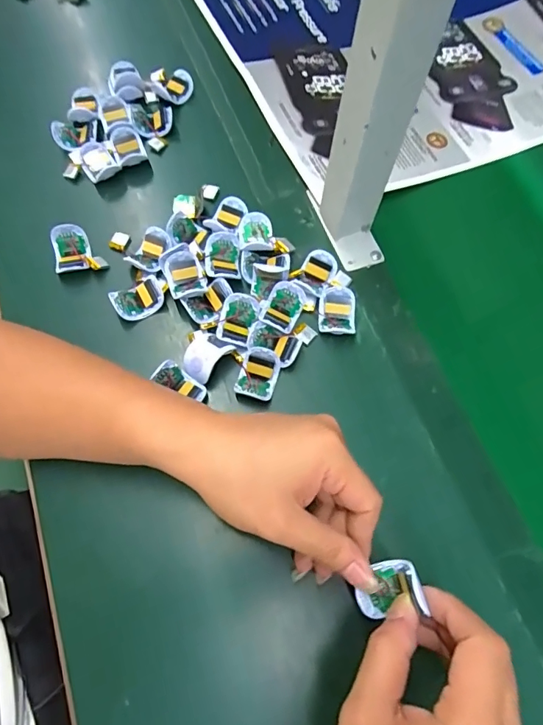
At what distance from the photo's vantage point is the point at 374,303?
1.329 feet

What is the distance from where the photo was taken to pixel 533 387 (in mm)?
612

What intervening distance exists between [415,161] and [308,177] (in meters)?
0.119

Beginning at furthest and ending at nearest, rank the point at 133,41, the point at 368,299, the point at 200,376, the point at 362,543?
the point at 133,41
the point at 368,299
the point at 200,376
the point at 362,543

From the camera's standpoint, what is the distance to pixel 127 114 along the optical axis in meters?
0.470

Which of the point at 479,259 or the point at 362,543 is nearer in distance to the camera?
the point at 362,543

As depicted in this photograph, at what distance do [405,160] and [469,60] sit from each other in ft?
0.638

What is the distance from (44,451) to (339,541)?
0.671 ft

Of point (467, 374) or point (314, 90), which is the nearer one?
point (314, 90)

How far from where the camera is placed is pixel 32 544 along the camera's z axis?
430 mm

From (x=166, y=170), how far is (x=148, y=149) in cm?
3.0

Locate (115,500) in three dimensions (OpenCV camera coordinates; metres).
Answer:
(-0.122, 0.108, 0.359)

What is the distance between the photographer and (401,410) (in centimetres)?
37.1

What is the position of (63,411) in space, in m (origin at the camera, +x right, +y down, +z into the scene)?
(-0.126, 0.030, 0.279)

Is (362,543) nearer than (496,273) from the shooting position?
Yes

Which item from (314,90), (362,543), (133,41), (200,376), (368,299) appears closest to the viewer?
(362,543)

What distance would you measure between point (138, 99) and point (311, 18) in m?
0.243

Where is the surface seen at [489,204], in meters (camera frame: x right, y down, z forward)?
(0.243, -0.176, 0.511)

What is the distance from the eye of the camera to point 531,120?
0.503 metres

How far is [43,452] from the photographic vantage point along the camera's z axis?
0.317 m

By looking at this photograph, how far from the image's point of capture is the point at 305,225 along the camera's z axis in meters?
0.435

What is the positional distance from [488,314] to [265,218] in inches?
13.35

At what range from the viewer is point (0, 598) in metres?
0.400
